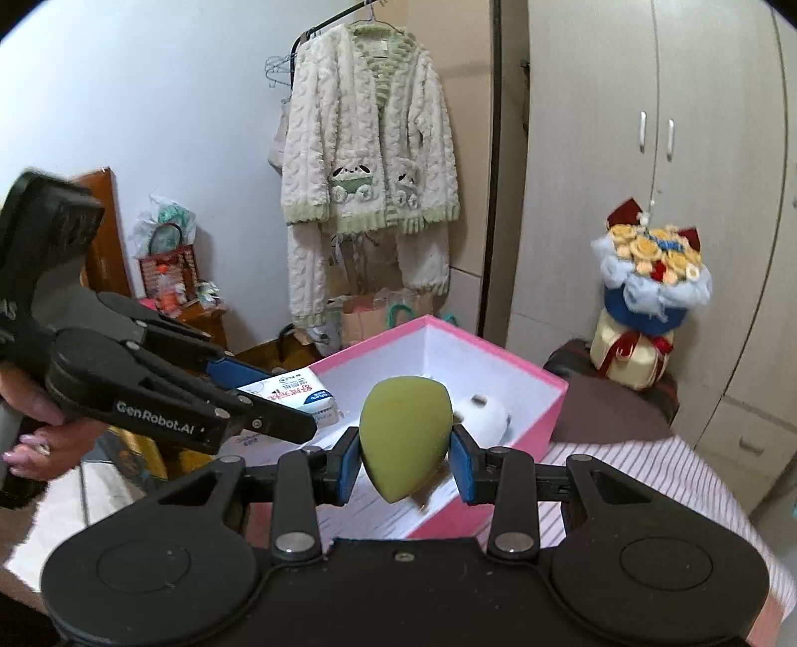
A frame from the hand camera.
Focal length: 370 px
**the green sponge at (405, 418) broader than 1 centimeter
Options: Yes | No**
Yes

**In three-dimensional space, how far apart are the green sponge at (405, 418) and the pink box at (427, 347)?
Options: 65 centimeters | 36 centimeters**
36 centimeters

